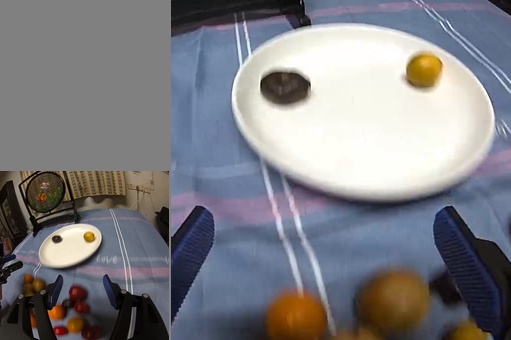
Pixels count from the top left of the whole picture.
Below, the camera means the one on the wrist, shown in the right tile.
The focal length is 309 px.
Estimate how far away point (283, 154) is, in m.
0.254
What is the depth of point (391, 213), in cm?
22.4
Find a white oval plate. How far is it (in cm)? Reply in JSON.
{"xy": [373, 158], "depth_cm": 26.1}
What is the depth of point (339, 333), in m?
0.147
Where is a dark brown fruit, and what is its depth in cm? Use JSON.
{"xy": [285, 86], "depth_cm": 29.2}
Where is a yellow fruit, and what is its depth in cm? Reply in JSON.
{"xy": [424, 68], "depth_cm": 31.7}
